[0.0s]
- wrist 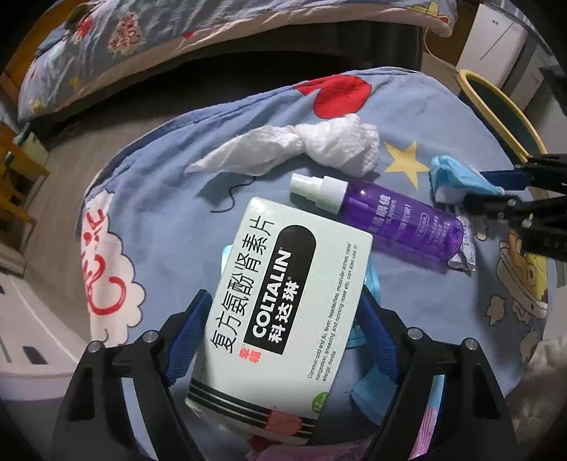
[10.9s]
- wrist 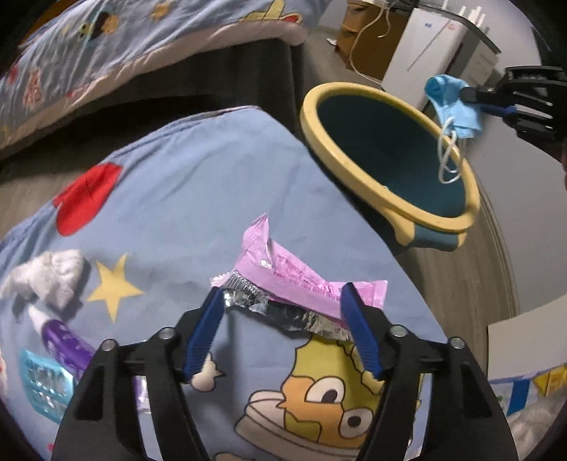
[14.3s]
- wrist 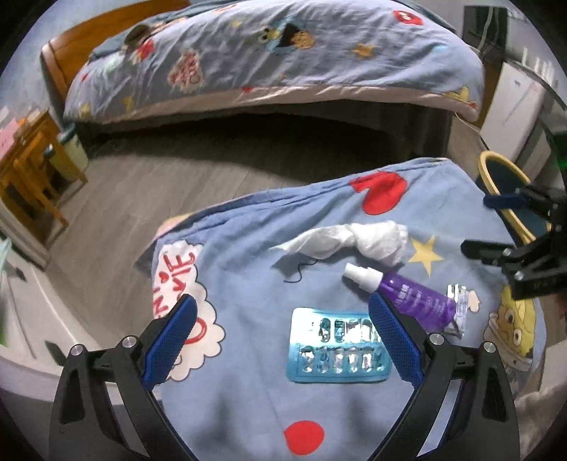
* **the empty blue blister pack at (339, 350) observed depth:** 0.168m
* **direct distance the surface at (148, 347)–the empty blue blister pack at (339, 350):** 0.156m
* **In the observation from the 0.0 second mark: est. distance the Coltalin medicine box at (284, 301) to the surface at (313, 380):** 0.043m
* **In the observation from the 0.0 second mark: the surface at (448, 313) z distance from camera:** 0.121m
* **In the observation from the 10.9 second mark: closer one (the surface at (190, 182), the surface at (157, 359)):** the surface at (157, 359)
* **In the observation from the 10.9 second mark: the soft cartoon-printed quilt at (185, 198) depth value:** 0.166m
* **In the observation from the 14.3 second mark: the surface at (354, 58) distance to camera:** 0.357m
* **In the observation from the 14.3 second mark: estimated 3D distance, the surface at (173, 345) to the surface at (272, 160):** 0.662m
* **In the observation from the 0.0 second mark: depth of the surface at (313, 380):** 0.086m
